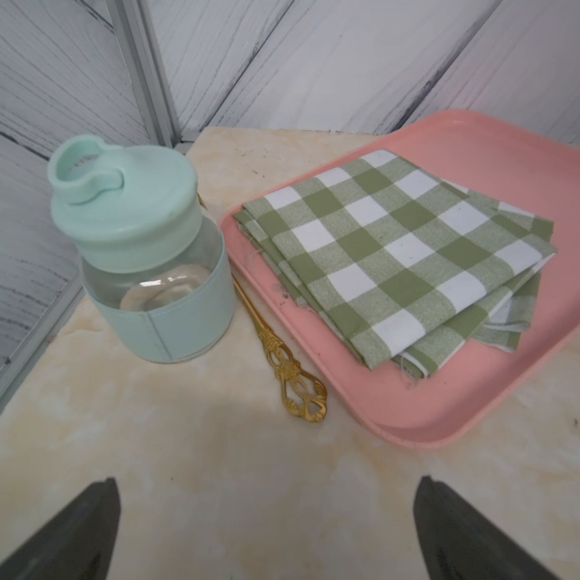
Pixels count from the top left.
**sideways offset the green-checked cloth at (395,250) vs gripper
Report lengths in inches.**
Right 3.8 inches.

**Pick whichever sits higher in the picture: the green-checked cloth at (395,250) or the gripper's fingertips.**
The green-checked cloth at (395,250).

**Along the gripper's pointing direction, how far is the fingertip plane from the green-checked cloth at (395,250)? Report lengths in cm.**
15.4 centimetres.

